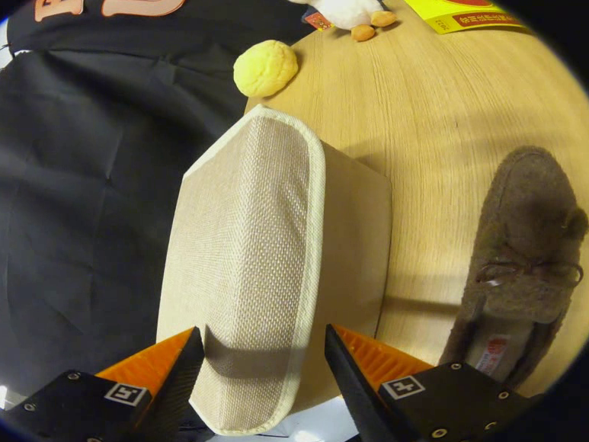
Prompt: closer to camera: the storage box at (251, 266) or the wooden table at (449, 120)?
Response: the storage box

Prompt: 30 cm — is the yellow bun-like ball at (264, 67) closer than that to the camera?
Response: nope

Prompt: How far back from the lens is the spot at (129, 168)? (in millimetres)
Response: approx. 723 mm

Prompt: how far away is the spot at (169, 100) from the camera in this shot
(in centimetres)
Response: approx. 81.0 cm

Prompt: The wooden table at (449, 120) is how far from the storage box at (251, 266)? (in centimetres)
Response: approx. 28.1 cm

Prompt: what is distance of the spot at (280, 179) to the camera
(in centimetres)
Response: approx. 14.0 cm

